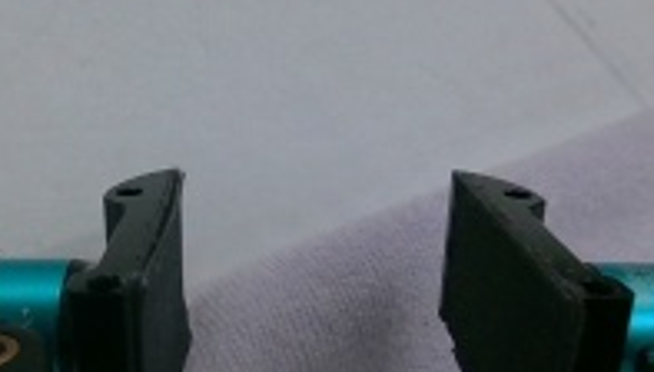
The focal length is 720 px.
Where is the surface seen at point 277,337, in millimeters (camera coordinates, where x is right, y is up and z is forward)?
(-7, -21, 100)

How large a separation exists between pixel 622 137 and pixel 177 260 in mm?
118

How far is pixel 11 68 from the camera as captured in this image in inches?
5.39

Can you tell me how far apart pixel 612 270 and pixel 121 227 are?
0.056 metres

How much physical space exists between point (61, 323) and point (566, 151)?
118 mm

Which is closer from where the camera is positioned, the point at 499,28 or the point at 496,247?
the point at 496,247

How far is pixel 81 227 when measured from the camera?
0.122 meters

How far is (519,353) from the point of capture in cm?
8.3

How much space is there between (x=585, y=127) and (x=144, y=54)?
0.327ft

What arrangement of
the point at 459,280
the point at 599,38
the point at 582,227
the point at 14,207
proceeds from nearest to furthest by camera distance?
the point at 459,280 → the point at 14,207 → the point at 582,227 → the point at 599,38

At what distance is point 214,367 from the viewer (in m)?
0.095

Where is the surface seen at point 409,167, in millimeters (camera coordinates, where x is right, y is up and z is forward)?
(16, 4, 150)

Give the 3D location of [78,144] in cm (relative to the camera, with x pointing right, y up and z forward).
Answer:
(-4.7, 0.8, 13.1)

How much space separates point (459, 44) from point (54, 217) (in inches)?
4.03

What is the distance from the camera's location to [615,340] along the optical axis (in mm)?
74

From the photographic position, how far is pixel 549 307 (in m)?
0.077

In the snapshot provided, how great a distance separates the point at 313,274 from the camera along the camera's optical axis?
0.111m

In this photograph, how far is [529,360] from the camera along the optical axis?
0.265 ft

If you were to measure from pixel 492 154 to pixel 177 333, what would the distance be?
9.2cm

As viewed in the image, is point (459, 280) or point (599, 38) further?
point (599, 38)

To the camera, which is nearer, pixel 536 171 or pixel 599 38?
pixel 536 171

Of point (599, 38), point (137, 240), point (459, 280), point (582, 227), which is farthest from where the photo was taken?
point (599, 38)

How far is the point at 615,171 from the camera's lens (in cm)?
16.0
